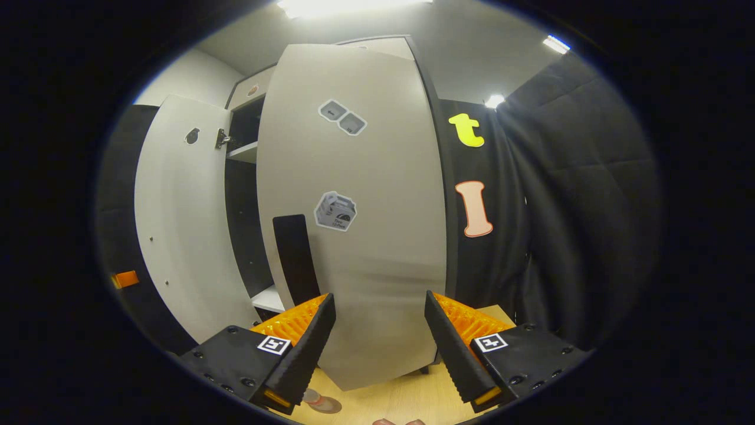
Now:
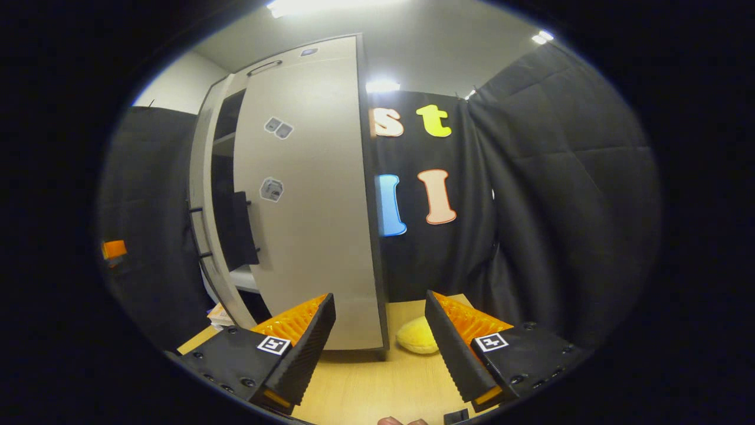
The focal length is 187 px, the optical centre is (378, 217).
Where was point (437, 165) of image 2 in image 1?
[473, 176]
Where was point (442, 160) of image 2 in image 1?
[477, 171]
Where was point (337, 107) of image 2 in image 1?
[410, 115]
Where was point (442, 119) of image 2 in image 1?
[474, 128]
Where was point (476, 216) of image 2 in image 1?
[511, 229]
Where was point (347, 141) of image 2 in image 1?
[426, 156]
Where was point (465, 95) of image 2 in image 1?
[492, 104]
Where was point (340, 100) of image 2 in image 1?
[411, 107]
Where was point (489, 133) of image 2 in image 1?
[521, 144]
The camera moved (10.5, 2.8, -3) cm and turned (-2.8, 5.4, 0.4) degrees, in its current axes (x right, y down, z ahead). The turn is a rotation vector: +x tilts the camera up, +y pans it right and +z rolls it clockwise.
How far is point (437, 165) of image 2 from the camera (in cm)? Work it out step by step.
Same point in image 1: (473, 176)
Lens distortion: too large to triangulate
Depth: about 99.9 cm
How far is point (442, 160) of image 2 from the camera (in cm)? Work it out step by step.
Same point in image 1: (477, 171)
Lens distortion: too large to triangulate
Depth: about 100.8 cm
